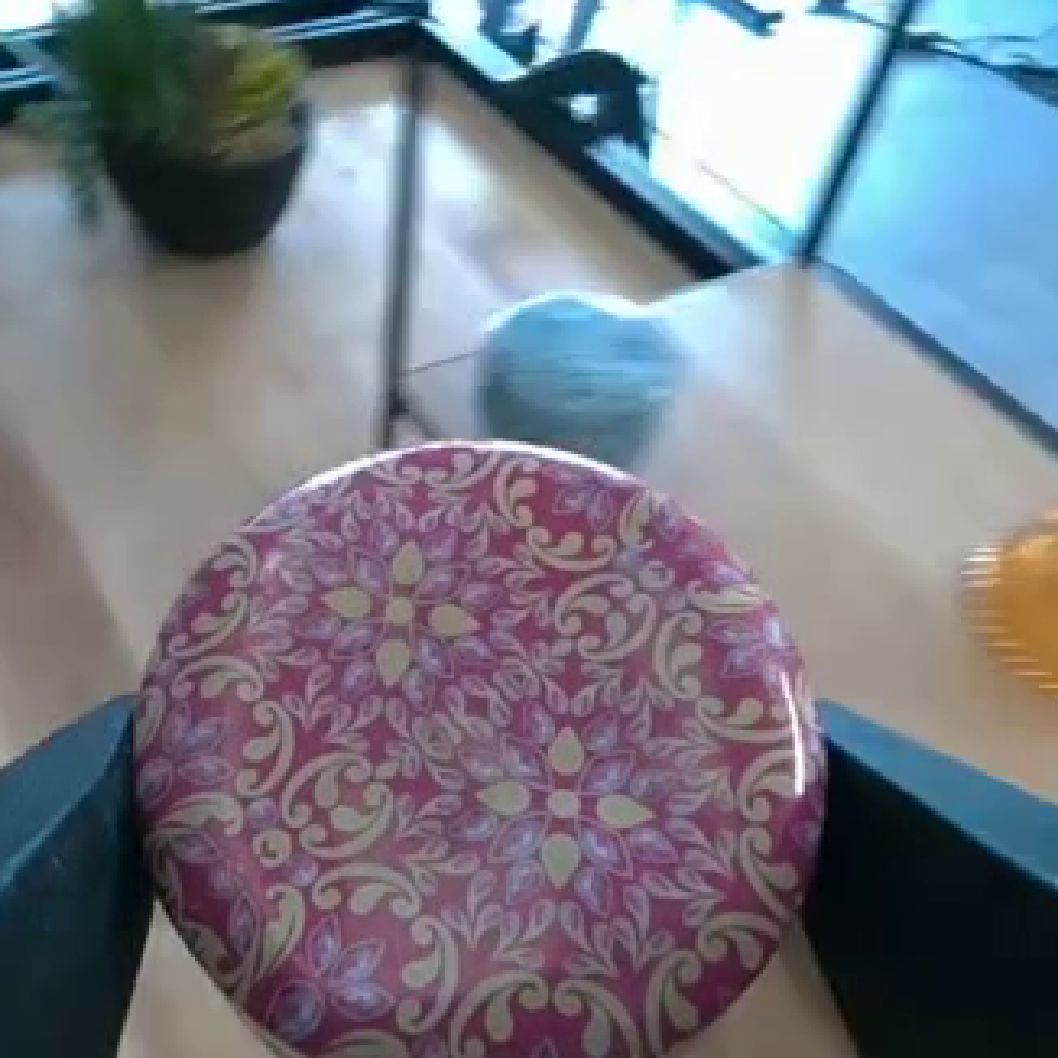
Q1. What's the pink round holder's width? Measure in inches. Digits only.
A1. 2.3

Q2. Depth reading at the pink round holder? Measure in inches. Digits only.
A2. 3.5

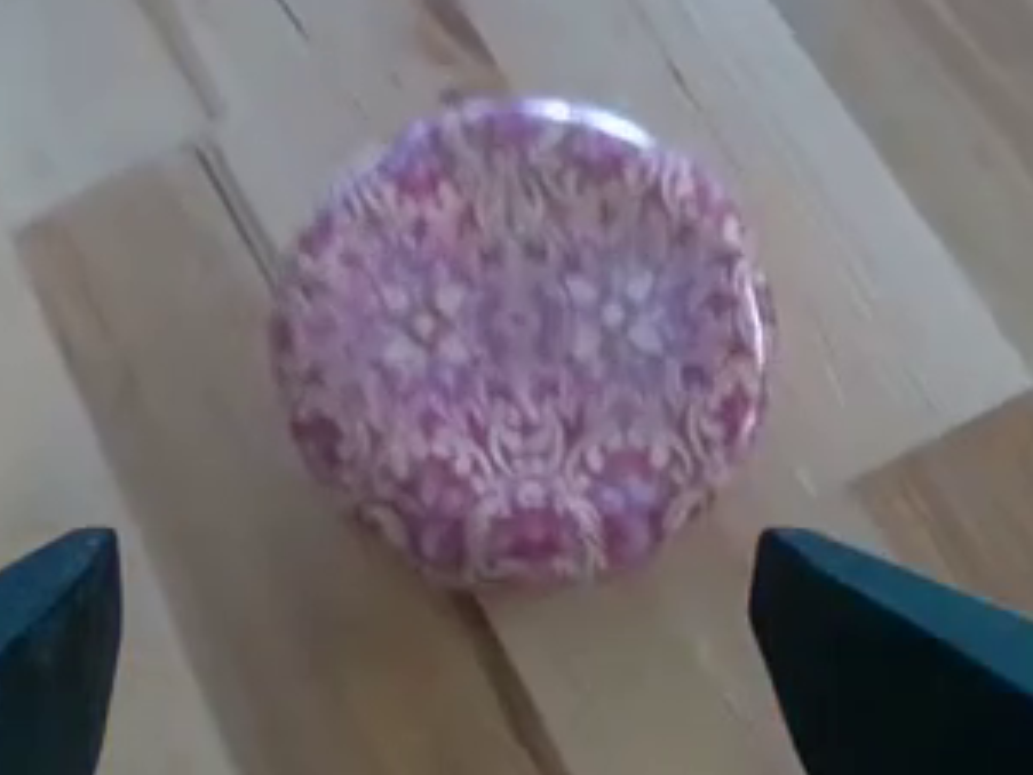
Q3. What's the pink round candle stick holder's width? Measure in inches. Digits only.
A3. 2.3

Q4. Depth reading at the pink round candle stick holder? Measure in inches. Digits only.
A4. 5.4

